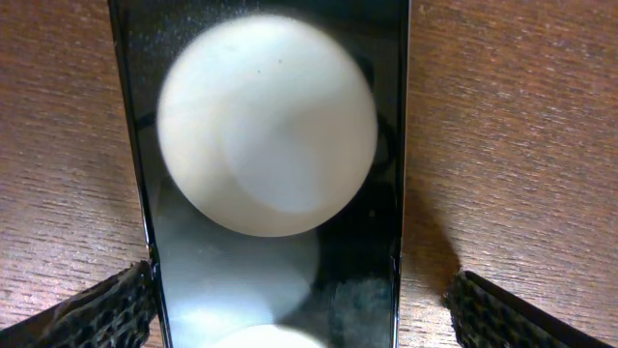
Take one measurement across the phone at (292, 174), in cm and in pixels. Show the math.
Physical size ~ 7.3 cm
Endpoints: (136, 174), (404, 174)
Apparent size = 404 - 136 = 268 px
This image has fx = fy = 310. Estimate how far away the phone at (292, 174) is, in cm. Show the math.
Distance from the camera = focal length * physical size / apparent size = 310 * 7.3 / 268 = 8.4 cm
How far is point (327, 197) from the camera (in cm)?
8.4
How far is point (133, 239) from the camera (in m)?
0.099
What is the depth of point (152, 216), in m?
0.086
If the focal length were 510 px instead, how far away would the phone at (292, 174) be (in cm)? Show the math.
Distance from the camera = focal length * physical size / apparent size = 510 * 7.3 / 268 = 13.9 cm
